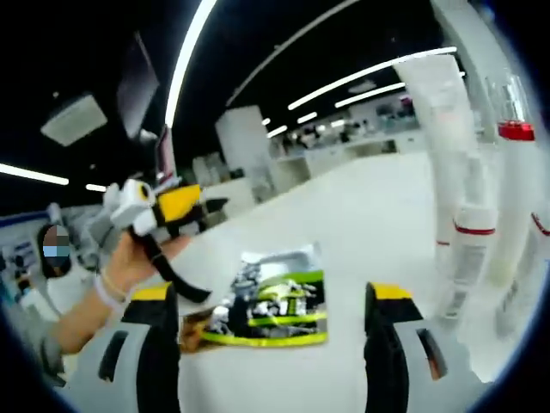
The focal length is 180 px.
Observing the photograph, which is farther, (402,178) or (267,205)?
(267,205)

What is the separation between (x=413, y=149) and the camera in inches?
59.28

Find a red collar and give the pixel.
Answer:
(516, 131)

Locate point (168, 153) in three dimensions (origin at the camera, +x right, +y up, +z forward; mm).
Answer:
(-418, 213, 634)

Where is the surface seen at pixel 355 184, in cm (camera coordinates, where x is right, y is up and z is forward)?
(23.8, 6.2, 48.4)

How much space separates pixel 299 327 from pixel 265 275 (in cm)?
10.3

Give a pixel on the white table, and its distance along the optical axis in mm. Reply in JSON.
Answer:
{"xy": [361, 215], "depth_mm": 293}

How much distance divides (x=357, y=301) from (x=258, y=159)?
4408mm

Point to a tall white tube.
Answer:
[447,129]

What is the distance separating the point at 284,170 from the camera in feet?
11.603

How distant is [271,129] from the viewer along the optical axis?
15.709ft

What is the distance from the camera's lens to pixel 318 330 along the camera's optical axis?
0.395 ft

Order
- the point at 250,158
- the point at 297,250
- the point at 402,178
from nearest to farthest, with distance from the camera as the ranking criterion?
the point at 297,250
the point at 402,178
the point at 250,158

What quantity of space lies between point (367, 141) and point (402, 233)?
2.478m

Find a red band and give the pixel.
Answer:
(474,231)

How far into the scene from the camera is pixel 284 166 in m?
3.517

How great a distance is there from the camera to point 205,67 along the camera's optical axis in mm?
2435

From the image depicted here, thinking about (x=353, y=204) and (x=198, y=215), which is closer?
(x=198, y=215)

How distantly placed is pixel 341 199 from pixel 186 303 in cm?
37.6

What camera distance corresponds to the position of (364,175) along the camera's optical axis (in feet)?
1.788

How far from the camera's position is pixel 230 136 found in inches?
163.84
